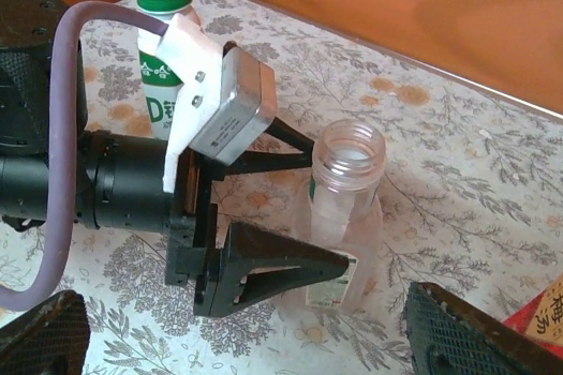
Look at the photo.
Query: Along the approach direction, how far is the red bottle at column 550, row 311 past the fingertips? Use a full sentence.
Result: The fingertips would come level with the red bottle at column 550, row 311 after a forward move of 10.1 cm.
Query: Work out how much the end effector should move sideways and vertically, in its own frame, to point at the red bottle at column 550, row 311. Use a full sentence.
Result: Aligning the claw with the red bottle at column 550, row 311 in the gripper's frame takes 17.4 cm right and 10.6 cm down.
